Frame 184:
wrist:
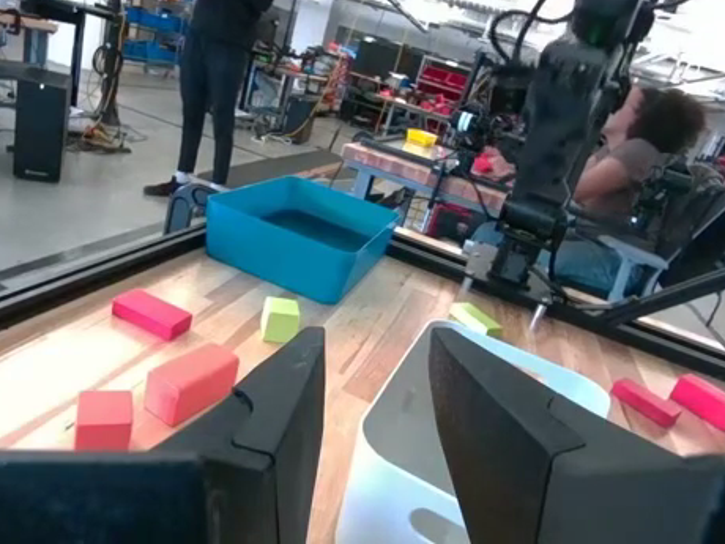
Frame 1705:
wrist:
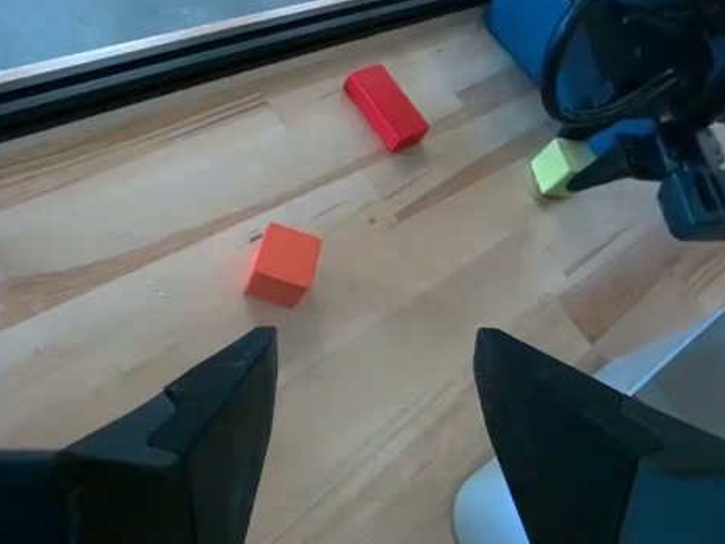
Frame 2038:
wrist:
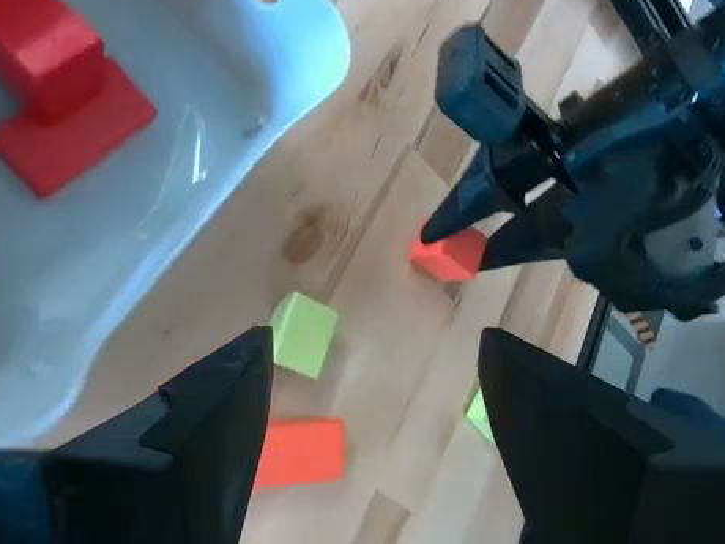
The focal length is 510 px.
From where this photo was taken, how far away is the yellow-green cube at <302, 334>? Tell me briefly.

25.5 centimetres from the camera.

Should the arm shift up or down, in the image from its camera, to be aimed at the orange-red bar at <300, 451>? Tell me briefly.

It's down.

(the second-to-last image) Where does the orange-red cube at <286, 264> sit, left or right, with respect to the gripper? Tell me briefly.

Left.

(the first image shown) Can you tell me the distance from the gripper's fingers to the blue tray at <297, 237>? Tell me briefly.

Around 44.3 centimetres to the blue tray at <297, 237>.

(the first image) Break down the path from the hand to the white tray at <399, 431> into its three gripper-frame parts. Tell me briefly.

3.5 centimetres to the right, 20.0 centimetres down and 23.1 centimetres forward, relative to the hand.

